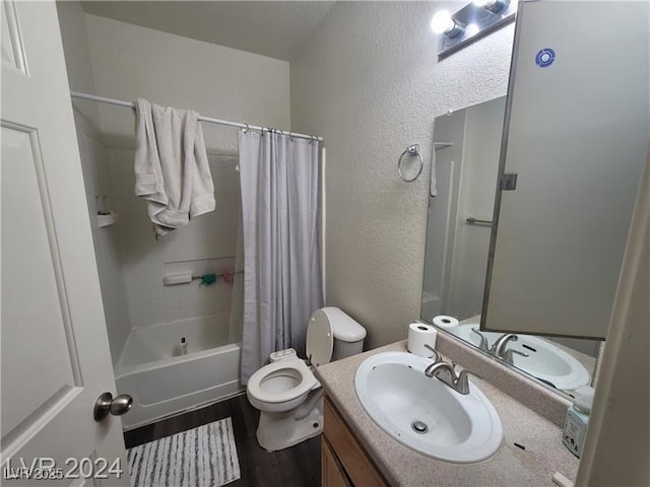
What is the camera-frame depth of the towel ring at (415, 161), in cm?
117.3
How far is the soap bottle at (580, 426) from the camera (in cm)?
65.8
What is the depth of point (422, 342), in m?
1.06
